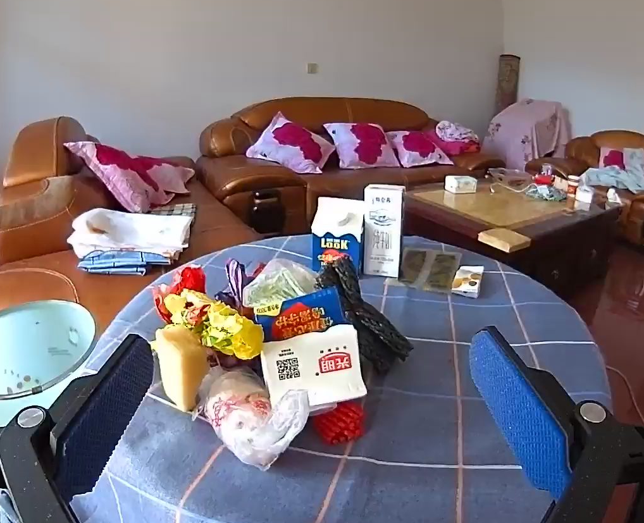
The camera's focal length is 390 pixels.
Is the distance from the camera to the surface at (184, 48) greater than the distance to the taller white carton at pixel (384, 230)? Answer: Yes
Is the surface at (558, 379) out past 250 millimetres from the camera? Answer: Yes
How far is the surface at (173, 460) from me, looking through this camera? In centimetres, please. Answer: 25.4 centimetres
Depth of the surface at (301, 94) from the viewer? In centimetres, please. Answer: 295.5 centimetres
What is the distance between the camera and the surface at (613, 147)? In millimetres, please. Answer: 2685 millimetres
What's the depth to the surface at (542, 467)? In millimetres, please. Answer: 67 millimetres
